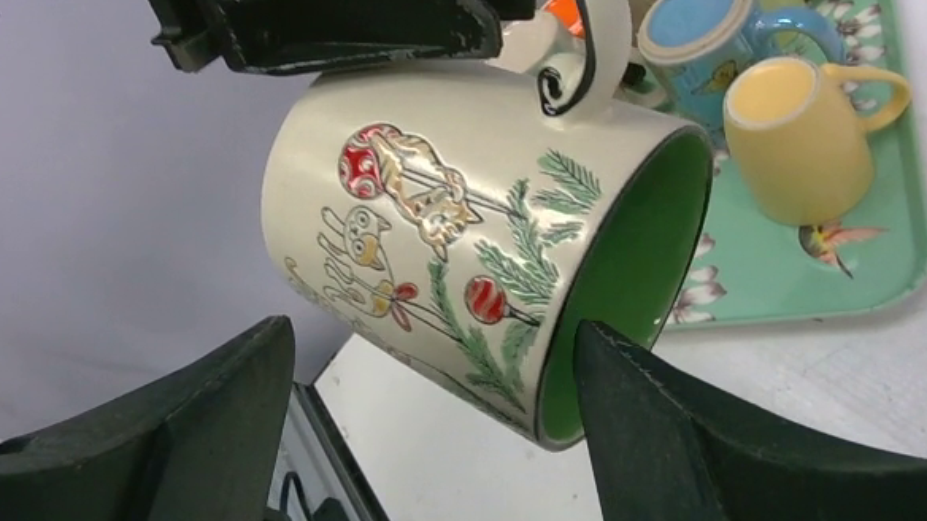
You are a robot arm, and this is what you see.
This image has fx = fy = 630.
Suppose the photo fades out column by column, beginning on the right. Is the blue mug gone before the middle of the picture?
Yes.
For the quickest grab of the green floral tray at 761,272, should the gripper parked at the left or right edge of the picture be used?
Right.
